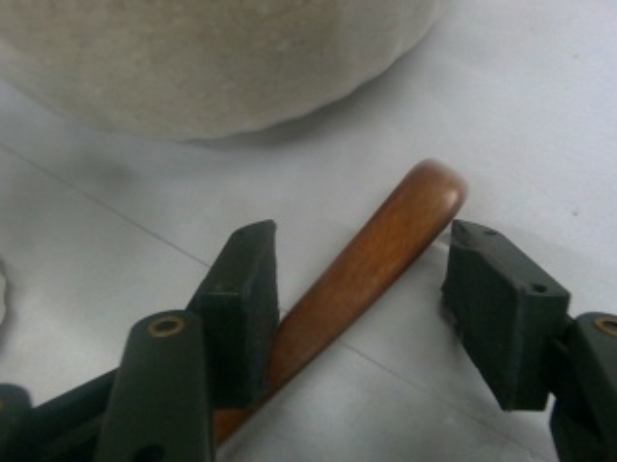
<question>Is the rice container @ x=187, y=58 in front of the wooden spoon @ x=351, y=283, as seen from the camera?</question>
<answer>yep</answer>
<question>Which is closest to the camera between the spot at pixel x=211, y=305 and the spot at pixel x=369, y=137?</question>
<answer>the spot at pixel x=211, y=305</answer>
<question>Has the spot at pixel x=228, y=330 got more than 10 centimetres of space between it and the camera?</question>
<answer>nope</answer>
<question>What's the distance to the spot at pixel x=563, y=335 from the camera position?</question>
<answer>6.6 centimetres</answer>
<question>does the spot at pixel x=268, y=253 sit further than 7 centimetres away from the lens</question>
<answer>yep</answer>
<question>Estimate depth: the spot at pixel x=265, y=249.</question>
<answer>8.5 centimetres</answer>
